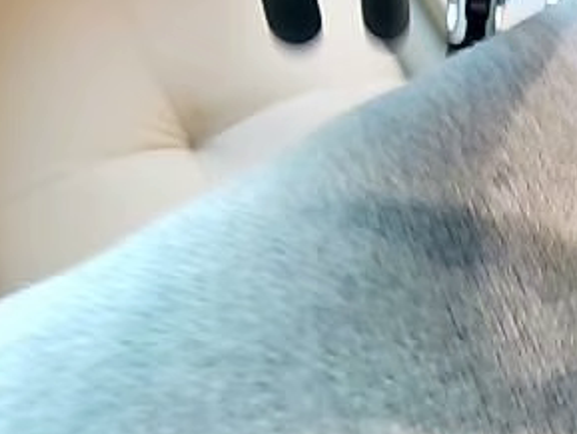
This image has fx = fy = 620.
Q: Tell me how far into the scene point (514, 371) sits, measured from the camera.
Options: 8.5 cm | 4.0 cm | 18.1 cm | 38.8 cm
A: 8.5 cm
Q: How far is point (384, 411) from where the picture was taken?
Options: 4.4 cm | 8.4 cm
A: 8.4 cm
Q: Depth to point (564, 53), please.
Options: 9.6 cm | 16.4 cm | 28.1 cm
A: 9.6 cm
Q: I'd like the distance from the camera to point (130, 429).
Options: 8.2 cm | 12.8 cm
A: 8.2 cm
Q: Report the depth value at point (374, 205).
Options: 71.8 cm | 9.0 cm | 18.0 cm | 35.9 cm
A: 9.0 cm
